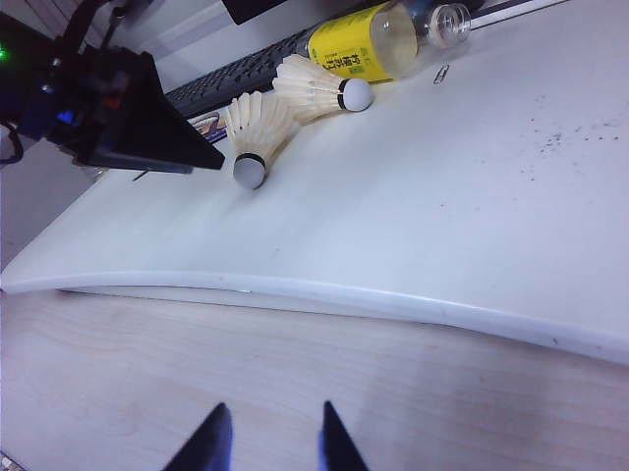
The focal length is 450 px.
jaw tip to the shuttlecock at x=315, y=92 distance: 34.1 centimetres.
